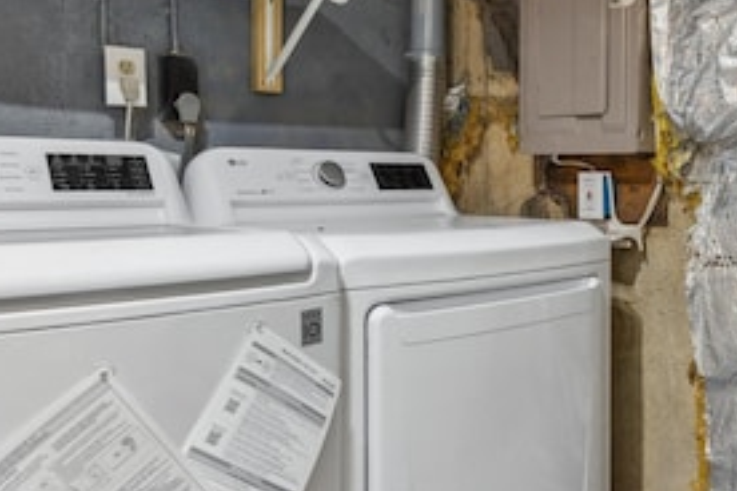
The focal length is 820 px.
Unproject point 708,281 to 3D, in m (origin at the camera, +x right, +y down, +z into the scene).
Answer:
(0.72, 0.08, 1.65)

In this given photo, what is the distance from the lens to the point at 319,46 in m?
2.14

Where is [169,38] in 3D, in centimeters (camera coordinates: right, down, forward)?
(-43, -46, 192)

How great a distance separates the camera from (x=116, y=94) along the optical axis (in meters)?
1.82

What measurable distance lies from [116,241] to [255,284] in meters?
0.19

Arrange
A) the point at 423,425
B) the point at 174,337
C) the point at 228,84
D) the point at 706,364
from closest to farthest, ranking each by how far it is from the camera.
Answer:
the point at 174,337 → the point at 423,425 → the point at 706,364 → the point at 228,84

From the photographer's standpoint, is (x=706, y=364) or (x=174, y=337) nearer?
(x=174, y=337)

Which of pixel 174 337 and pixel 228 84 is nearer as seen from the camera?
pixel 174 337

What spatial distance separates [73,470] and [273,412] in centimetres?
25

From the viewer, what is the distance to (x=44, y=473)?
40.5 inches

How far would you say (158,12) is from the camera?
75.1 inches

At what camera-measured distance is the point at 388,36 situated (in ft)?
7.42

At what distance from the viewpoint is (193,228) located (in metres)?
1.52

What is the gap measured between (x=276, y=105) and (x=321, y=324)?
977 mm

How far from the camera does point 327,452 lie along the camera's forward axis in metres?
1.25

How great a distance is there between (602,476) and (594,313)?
1.14ft

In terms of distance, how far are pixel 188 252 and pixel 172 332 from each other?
0.10 metres

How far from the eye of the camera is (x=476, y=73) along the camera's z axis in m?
2.19

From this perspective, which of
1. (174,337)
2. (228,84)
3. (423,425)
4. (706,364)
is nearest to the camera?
(174,337)

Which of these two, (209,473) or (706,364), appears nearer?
(209,473)

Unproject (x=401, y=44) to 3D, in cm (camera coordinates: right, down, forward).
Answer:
(10, -56, 229)

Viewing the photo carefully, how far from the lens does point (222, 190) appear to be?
165 cm

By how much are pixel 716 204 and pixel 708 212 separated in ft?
0.08
